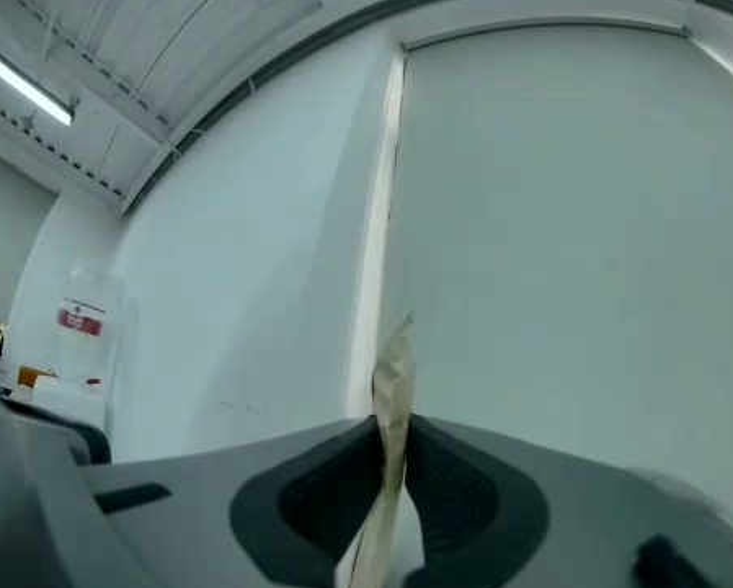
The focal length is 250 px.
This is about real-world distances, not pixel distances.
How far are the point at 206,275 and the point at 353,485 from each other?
0.57m

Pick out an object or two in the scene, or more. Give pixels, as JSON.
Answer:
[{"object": "packet", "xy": [392, 410]}]

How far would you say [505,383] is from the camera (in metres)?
0.31

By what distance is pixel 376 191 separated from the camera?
542 mm

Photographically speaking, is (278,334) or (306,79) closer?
(278,334)

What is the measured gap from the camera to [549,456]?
5.9 cm

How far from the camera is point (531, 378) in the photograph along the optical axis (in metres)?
0.29

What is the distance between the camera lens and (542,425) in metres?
0.26

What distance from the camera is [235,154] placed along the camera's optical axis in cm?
75.9

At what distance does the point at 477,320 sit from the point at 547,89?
68.9 centimetres

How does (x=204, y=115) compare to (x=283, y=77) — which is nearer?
(x=283, y=77)

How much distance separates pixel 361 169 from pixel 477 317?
0.37 meters

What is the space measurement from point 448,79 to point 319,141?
0.56 meters

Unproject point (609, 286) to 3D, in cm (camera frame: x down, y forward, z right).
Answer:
(-1.2, 27.4, 36.9)

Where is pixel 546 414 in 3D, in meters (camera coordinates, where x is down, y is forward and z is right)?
(0.167, 0.267, 0.243)

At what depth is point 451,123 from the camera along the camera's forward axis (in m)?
0.55

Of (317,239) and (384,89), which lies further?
(384,89)

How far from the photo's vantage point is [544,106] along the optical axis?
17.19 inches
